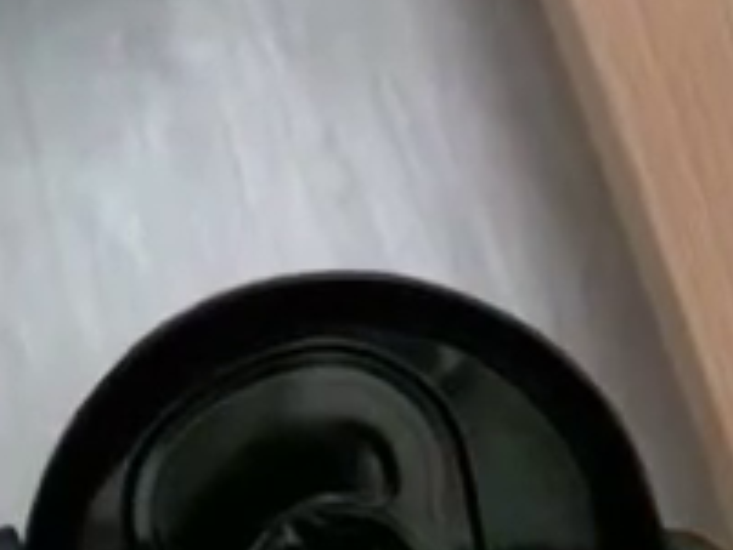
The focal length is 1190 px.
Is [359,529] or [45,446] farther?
[45,446]

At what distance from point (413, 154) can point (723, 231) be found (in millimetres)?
72

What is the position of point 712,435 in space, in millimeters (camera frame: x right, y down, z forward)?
(65, 31, 230)

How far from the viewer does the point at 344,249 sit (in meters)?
0.27

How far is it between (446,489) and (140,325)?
0.545 ft

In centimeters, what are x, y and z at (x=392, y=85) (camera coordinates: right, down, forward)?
(0.5, -4.2, 27.4)

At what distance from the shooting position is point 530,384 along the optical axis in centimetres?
10.0

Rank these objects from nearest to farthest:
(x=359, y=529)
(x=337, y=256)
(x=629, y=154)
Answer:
(x=359, y=529)
(x=629, y=154)
(x=337, y=256)

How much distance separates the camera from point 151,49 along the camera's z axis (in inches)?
10.50

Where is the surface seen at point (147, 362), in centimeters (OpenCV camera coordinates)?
(-1.8, 0.7, 9.7)

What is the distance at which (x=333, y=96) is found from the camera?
0.891 feet

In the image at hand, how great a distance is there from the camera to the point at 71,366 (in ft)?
0.82

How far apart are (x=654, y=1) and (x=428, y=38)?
0.06m

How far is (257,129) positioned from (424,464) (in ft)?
0.58

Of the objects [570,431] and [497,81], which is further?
[497,81]

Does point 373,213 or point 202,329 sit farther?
point 373,213

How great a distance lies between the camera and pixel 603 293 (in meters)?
0.27

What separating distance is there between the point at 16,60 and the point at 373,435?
19.1 centimetres

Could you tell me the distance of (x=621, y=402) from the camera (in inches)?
10.56

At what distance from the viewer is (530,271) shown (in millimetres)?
271

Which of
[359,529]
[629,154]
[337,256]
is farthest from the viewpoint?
[337,256]

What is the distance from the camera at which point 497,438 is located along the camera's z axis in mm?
99

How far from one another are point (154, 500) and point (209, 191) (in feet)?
0.57
